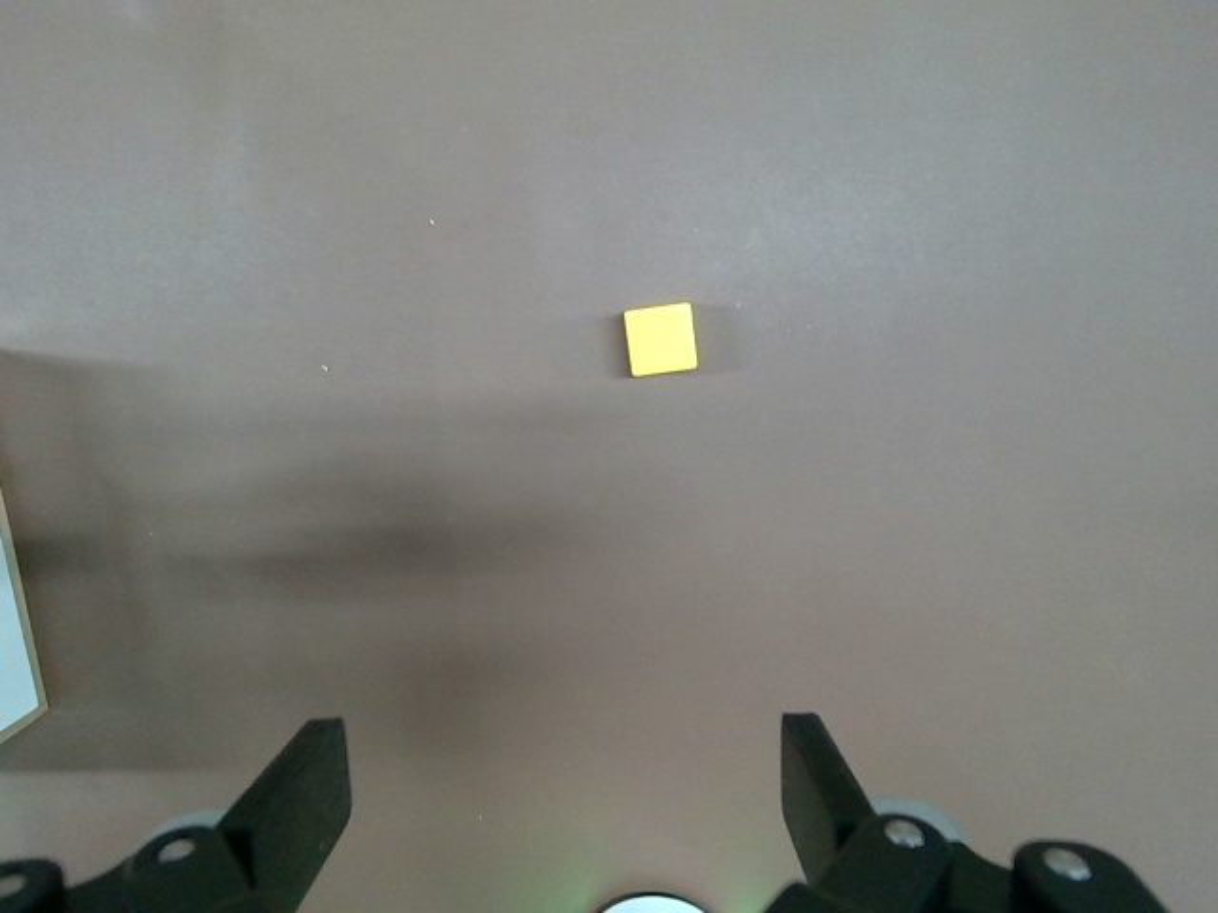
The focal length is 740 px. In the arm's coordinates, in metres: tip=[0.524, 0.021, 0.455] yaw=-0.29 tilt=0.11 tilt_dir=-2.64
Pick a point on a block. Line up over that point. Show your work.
Block: pixel (661, 347)
Spot straight below the gripper: (638, 425)
Offset right in the image ≈ 0.019 m
Offset up in the image ≈ 0.065 m
Image right, in the arm's axes = (cos(yaw), sin(yaw)) = (cos(-0.29), sin(-0.29)) = (0.958, -0.286)
Image up, in the arm's axes = (-sin(yaw), cos(yaw)) = (0.286, 0.958)
Move = offset right × image right + offset up × image up = 0.019 × (0.958, -0.286) + 0.065 × (0.286, 0.958) = (0.037, 0.057) m
Target = tip + move = (0.524, 0.021) + (0.037, 0.057) = (0.561, 0.078) m
Length of the move = √(0.037² + 0.057²) = 0.068 m
Lined up to begin with (within 0.02 m)? 0.068 ≥ 0.02, so no
